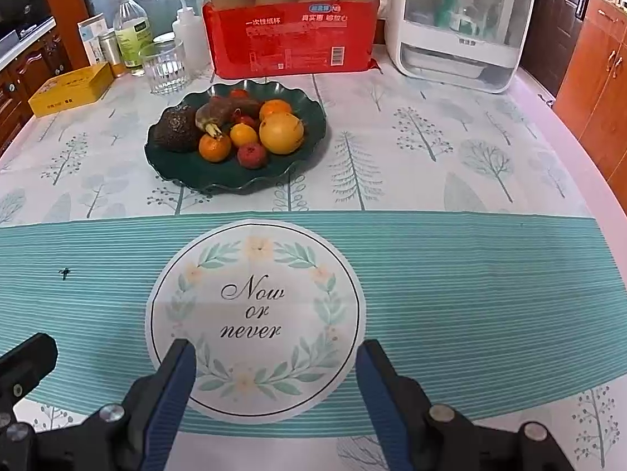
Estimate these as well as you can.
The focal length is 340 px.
Teleop here, how wide is the large yellow-orange fruit at (281, 130) so I can set the jaws? Tell me briefly.
=> Something like 2.1 in.
